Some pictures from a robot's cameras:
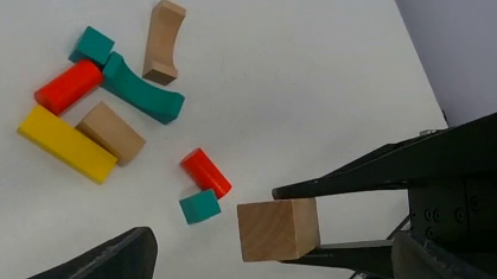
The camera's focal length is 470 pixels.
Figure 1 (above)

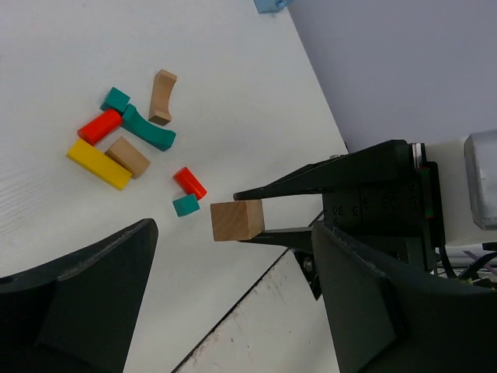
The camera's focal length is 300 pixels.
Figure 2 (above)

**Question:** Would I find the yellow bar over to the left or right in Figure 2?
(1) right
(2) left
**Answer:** 2

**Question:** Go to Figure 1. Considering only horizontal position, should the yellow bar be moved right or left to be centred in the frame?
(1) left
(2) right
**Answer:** 2

